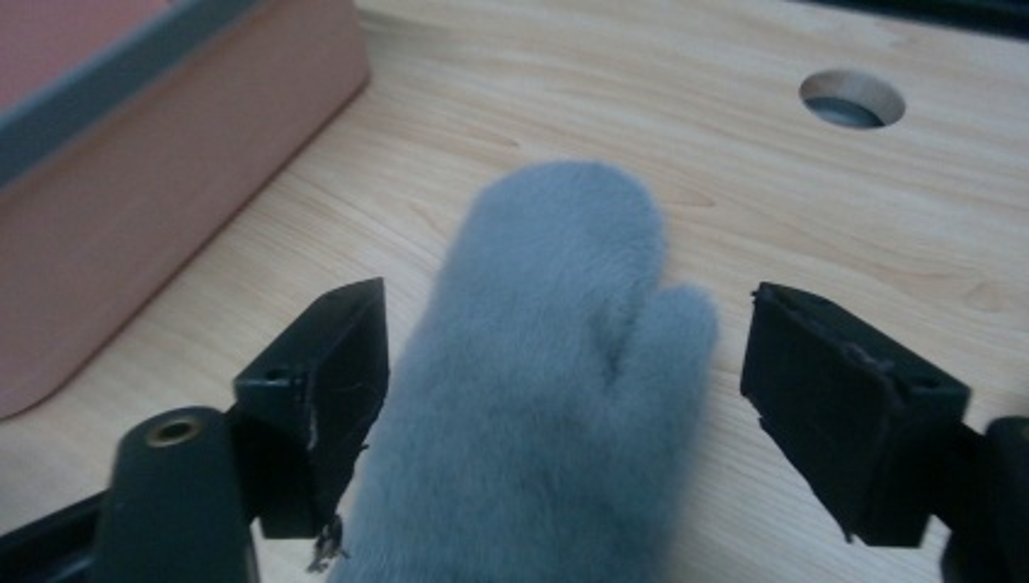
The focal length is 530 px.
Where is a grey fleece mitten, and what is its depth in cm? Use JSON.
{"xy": [522, 472], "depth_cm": 14.5}
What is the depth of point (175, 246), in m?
0.22
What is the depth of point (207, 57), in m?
0.20
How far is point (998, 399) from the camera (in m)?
0.18
